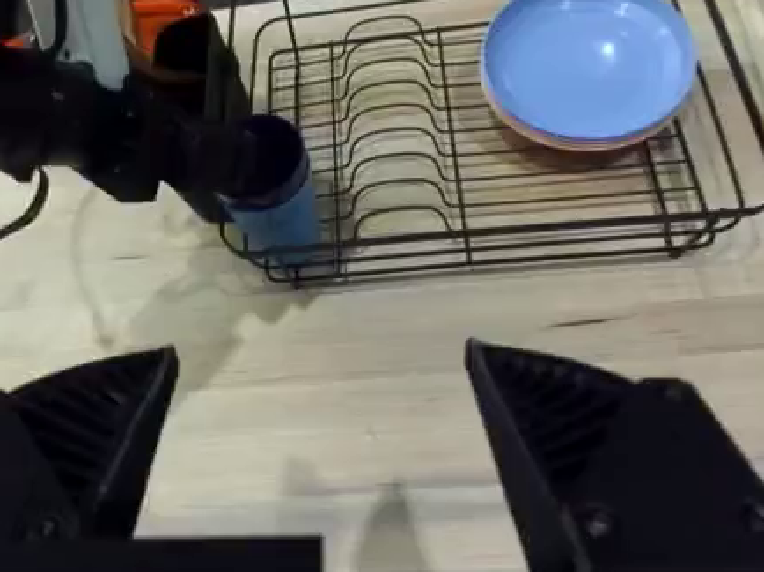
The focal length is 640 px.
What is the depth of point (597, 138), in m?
0.517
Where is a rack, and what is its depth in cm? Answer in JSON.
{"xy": [448, 198], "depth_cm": 58.0}
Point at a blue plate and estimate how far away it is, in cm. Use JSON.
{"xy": [588, 53], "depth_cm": 58.1}
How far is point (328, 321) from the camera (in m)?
0.553
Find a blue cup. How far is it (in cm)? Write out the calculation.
Position in the image: (266, 199)
Edge pixels: (221, 200), (311, 184)
Apparent size = √((311 − 221)² + (200 − 184)²) = 91 px
Actual size ≈ 6.5 cm
Depth = focal length × actual size ÷ apparent size = 640 × 6.5 ÷ 91 = 45.7 cm
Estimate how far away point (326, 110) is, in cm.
64.2
